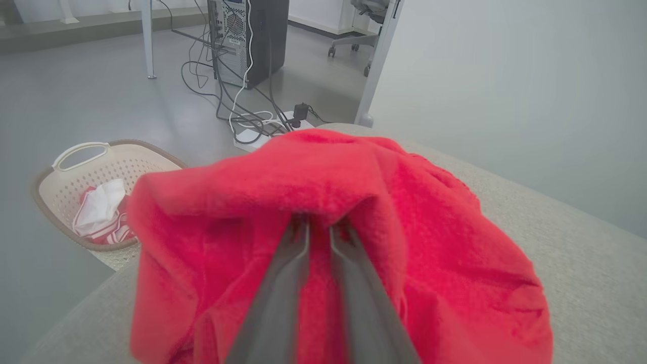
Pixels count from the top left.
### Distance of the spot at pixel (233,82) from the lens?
Estimated at 48 inches.

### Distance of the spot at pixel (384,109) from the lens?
Estimated at 26 inches.

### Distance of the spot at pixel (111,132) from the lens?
Estimated at 36 inches.

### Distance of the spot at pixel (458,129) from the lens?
Estimated at 23 inches.

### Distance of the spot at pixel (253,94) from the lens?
Estimated at 50 inches.

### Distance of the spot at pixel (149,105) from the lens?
Estimated at 42 inches.

